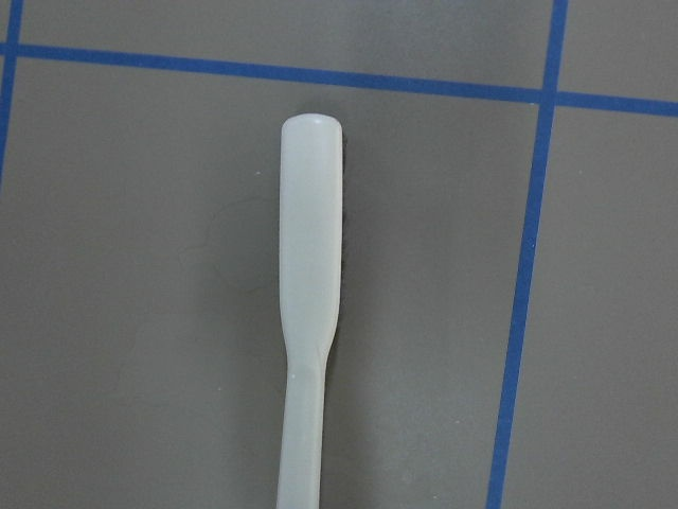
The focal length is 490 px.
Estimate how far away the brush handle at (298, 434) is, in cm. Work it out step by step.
Actual size ≈ 2.4 cm
Opposite edges: (282, 434), (321, 436)
Size in the image = √((321 - 282)² + (436 - 434)²) = 39 px
Depth = focal length · actual size / size in the image = 490 · 2.4 / 39 = 30.2 cm
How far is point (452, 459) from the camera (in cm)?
34.8
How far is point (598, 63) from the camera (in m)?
0.33
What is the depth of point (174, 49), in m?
0.36
